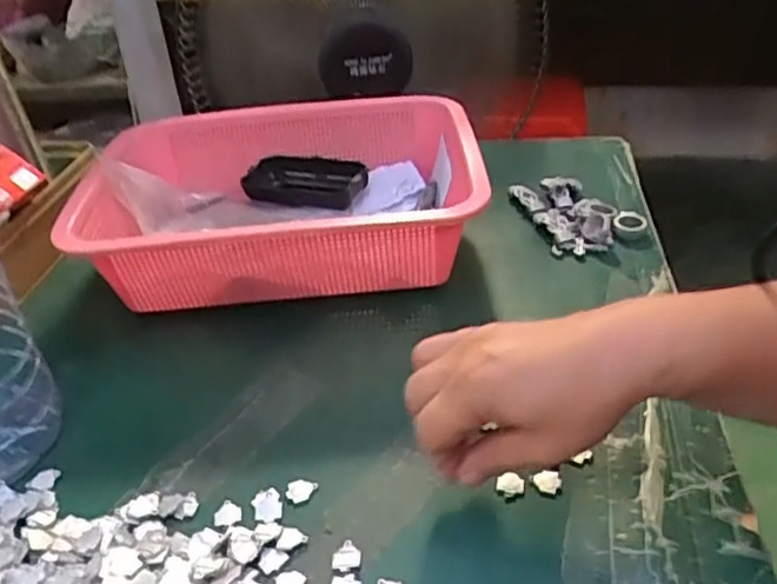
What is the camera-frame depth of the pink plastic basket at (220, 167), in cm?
56.6
